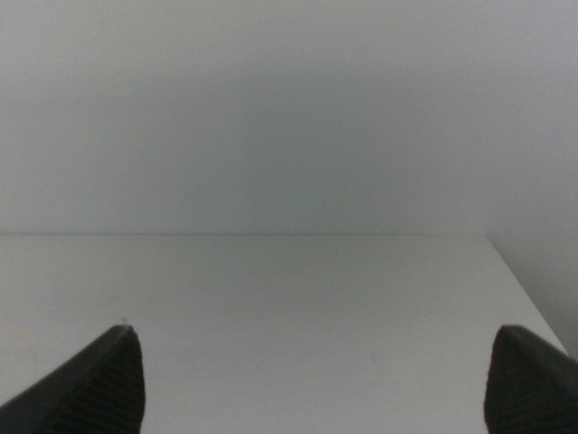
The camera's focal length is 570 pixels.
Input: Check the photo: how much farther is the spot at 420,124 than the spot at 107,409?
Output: The gap is 51.5 cm.
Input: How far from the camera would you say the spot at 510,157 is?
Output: Estimated at 62.6 cm.
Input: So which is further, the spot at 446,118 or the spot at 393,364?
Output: The spot at 446,118 is the farther one.
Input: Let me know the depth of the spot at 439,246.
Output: It's roughly 64.8 cm from the lens.
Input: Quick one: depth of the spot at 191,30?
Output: About 58.0 cm.
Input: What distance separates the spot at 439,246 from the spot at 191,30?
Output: 35.8 cm
